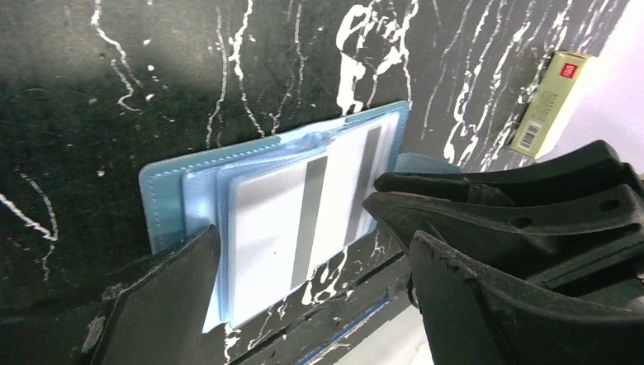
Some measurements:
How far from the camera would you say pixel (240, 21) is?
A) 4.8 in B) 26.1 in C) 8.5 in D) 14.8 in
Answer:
A) 4.8 in
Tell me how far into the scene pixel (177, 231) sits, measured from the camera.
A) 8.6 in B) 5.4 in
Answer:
B) 5.4 in
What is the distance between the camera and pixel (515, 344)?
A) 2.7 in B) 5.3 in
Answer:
A) 2.7 in
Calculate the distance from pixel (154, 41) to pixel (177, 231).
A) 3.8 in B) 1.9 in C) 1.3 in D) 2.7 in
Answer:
D) 2.7 in
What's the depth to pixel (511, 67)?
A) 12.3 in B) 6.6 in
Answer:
A) 12.3 in
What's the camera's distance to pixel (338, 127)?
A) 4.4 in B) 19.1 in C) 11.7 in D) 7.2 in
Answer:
D) 7.2 in
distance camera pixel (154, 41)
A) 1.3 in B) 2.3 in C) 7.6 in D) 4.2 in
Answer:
D) 4.2 in
